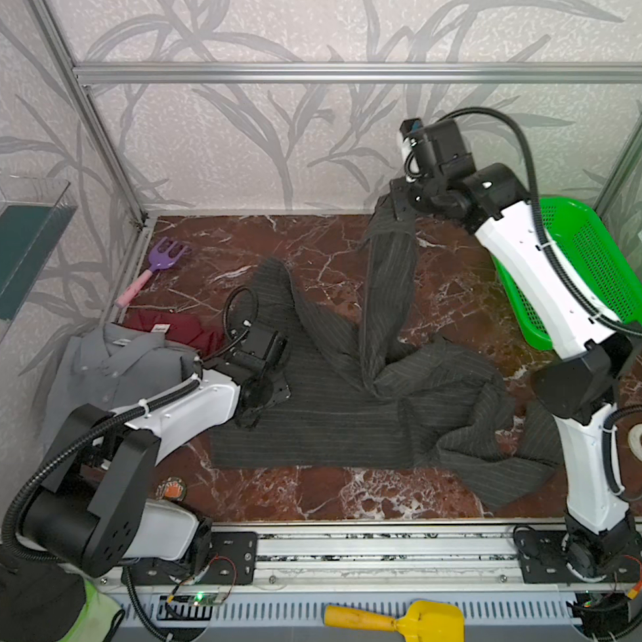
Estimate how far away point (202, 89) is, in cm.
102.4
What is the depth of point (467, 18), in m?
0.913
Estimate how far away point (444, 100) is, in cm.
105.1
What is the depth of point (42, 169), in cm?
91.4
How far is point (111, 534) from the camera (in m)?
0.429
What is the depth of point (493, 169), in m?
0.592
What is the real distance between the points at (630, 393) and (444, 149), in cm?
67.3
